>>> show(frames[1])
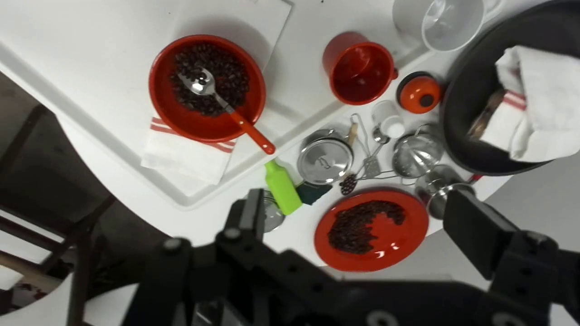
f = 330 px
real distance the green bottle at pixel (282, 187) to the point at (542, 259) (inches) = 19.1
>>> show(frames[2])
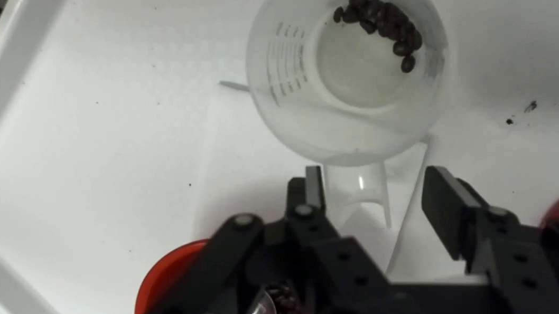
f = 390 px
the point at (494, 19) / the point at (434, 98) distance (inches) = 2.0
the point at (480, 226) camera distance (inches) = 4.6
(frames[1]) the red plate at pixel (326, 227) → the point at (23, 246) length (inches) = 36.0
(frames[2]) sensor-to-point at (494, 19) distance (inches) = 8.0
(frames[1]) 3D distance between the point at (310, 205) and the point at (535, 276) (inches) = 22.4
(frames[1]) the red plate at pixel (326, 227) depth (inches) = 26.3
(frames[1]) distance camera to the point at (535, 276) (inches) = 3.5
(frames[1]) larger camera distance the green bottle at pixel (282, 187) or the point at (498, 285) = green bottle at pixel (282, 187)
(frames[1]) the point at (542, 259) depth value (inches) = 4.1
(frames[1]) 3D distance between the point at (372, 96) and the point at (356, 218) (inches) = 11.4
